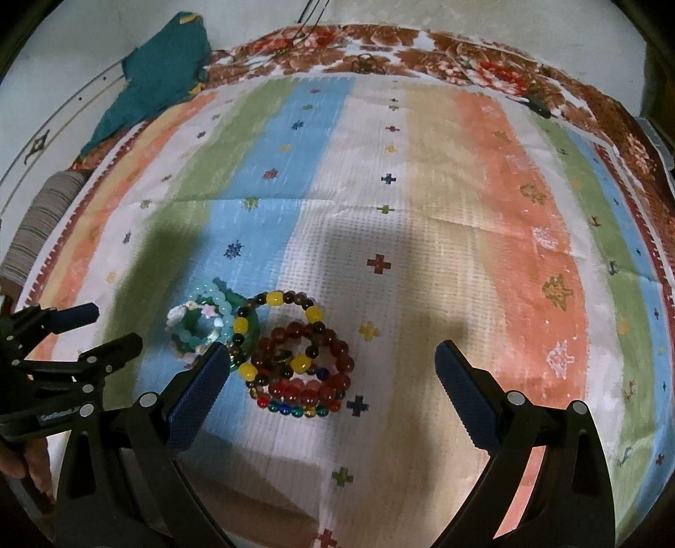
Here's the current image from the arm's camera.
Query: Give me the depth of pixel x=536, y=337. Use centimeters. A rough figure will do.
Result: 18 centimeters.
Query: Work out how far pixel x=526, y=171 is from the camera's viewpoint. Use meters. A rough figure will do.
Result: 0.27 meters.
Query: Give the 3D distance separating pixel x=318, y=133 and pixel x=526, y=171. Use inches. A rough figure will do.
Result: 12 inches.
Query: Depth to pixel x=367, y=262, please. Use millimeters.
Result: 221 millimeters.
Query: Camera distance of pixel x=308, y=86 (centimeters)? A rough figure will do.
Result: 42 centimeters.
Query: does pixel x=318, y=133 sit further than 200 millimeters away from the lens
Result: Yep.
